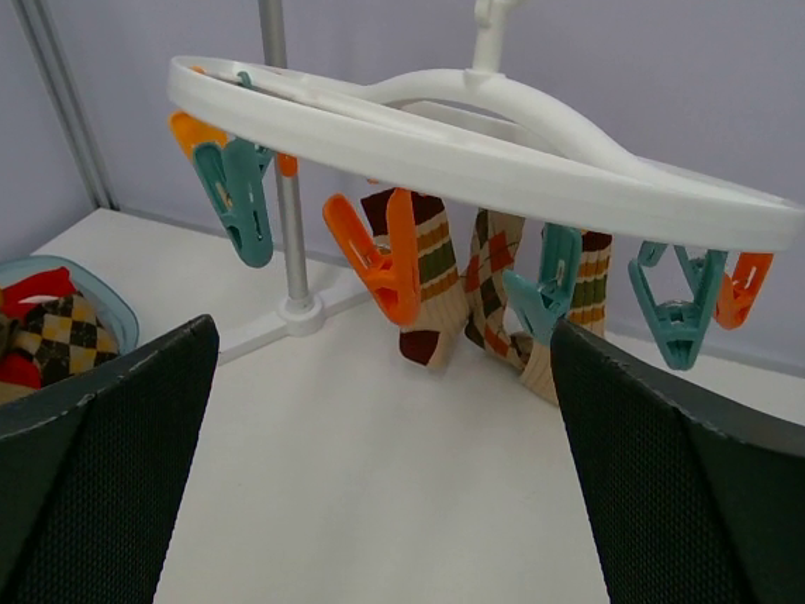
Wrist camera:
Of the argyle sock at (428, 340) and the teal clip at (545, 309), the object located closer to the end-effector's fingertips is the teal clip.
With respect to the orange clip at (738, 293), the fingertips show up on the left side of the frame.
the argyle sock at (428, 340) is the destination; in depth from the camera, the orange clip at (738, 293) goes farther
